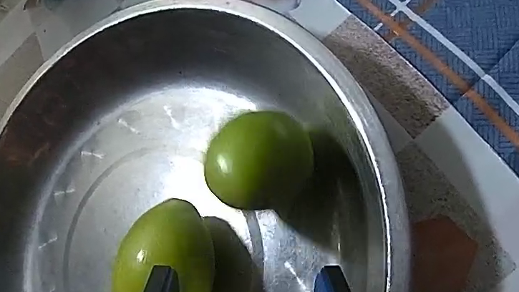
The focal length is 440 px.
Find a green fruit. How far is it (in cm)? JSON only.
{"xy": [170, 234], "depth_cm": 15.4}
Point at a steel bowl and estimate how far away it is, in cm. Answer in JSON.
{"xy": [107, 134], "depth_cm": 22.6}
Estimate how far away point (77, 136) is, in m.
0.23
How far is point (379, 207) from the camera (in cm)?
12.7
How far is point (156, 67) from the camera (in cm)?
21.1
